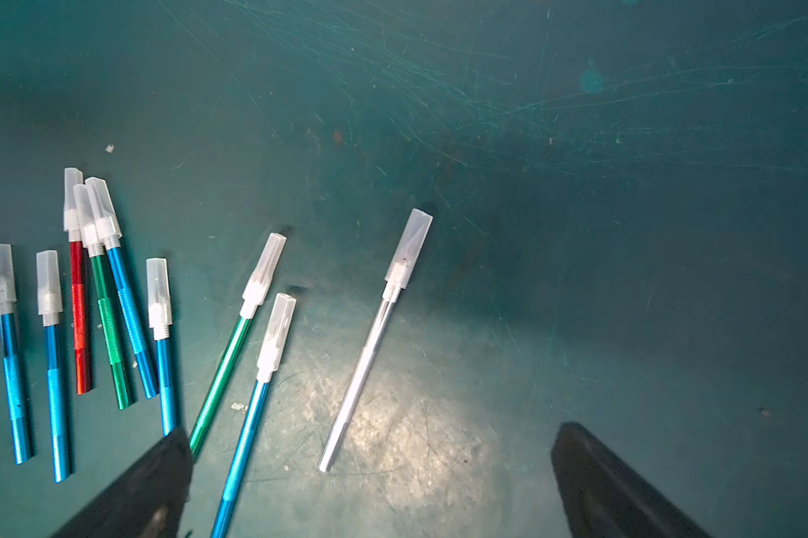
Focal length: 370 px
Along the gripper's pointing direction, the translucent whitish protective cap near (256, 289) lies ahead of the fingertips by 12 centimeters.
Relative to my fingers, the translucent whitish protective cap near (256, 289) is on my left.
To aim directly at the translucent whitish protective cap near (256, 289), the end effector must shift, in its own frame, down.
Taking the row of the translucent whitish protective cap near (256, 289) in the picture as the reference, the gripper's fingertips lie below it.
